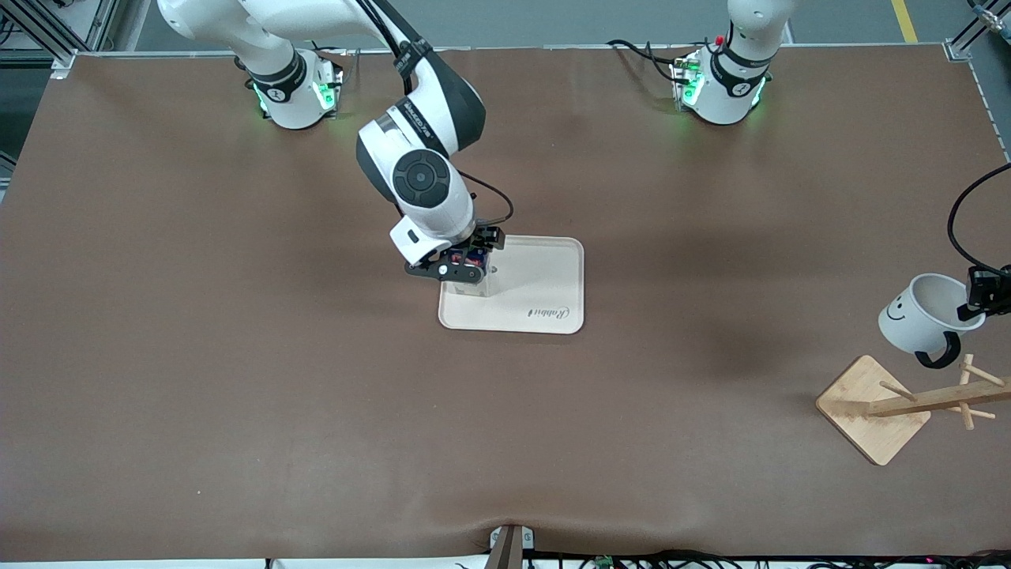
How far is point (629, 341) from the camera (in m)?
1.080
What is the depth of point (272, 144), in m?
1.275
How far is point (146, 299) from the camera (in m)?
1.140
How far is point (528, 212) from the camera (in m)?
1.190
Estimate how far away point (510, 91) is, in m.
1.300
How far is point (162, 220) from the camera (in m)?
1.206
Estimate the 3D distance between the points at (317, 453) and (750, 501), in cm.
83.0
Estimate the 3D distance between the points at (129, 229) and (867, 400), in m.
1.624
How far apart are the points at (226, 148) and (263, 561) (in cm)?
91.9
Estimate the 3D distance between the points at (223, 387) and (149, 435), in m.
0.160
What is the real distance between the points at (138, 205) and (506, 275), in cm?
88.0
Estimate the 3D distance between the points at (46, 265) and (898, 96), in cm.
205.0
